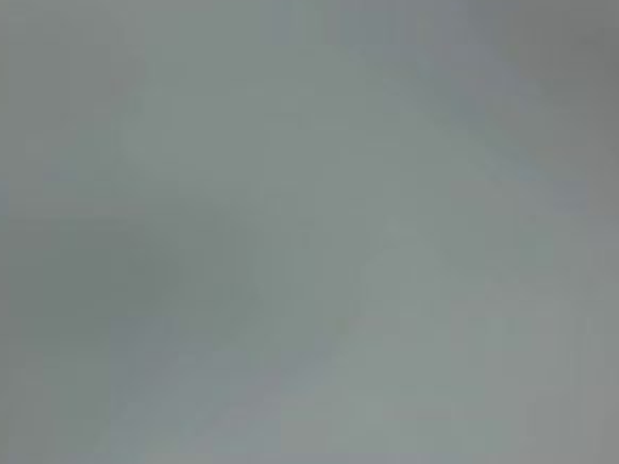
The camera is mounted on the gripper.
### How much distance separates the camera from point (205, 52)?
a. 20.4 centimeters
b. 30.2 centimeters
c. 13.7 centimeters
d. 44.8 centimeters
d

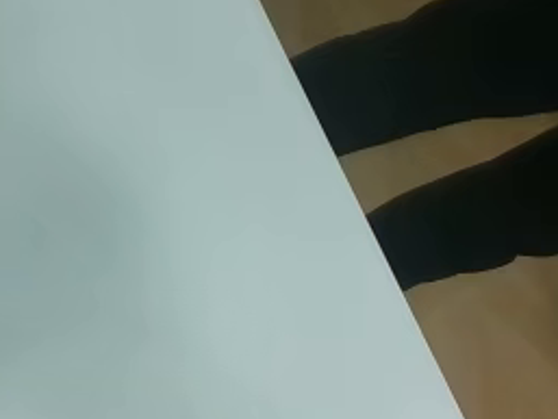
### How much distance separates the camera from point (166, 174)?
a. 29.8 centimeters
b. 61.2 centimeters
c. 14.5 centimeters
b

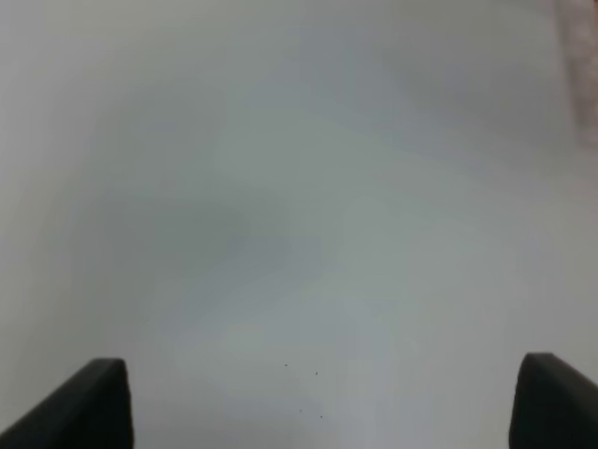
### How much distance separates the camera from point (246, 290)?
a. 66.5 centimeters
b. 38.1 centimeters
b

